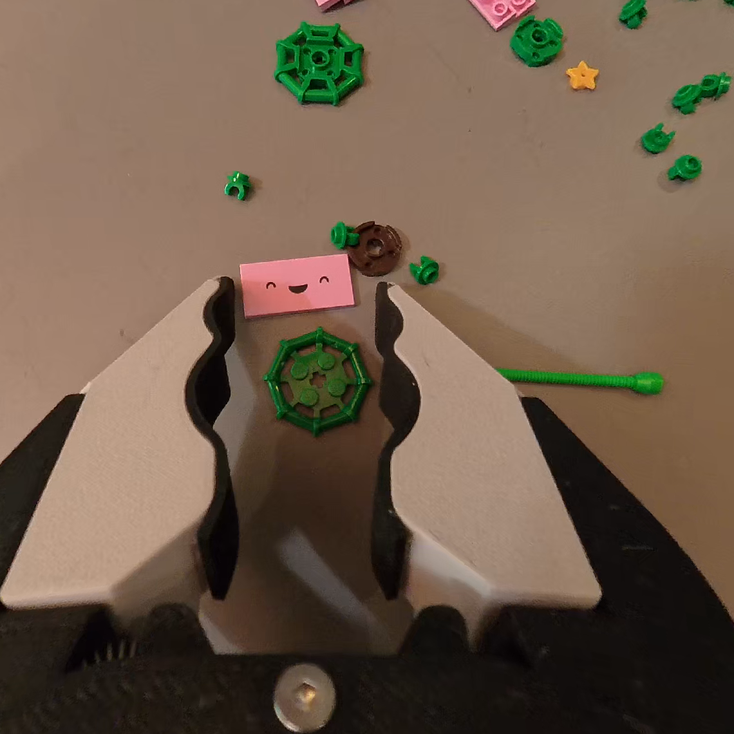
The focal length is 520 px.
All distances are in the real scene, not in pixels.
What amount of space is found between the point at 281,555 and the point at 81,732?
0.308 ft

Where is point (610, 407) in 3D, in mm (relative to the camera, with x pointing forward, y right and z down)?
(159, 68, 11)

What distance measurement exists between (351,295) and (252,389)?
4.0cm

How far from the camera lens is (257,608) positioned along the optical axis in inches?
5.36

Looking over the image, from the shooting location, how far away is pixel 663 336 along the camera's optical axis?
0.165m

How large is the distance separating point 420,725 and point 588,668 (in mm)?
22

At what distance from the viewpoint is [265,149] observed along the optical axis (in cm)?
15.8

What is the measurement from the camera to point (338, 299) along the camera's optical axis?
15.0 centimetres

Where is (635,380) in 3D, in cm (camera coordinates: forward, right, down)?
(15.6, 7.4, 0.3)

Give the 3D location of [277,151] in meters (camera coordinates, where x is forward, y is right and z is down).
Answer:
(0.158, -0.029, -0.068)

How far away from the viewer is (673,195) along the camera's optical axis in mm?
174

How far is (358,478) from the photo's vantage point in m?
0.145

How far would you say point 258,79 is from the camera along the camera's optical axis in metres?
0.161

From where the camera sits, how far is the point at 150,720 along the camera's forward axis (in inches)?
1.89

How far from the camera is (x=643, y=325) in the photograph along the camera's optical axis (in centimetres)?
16.5
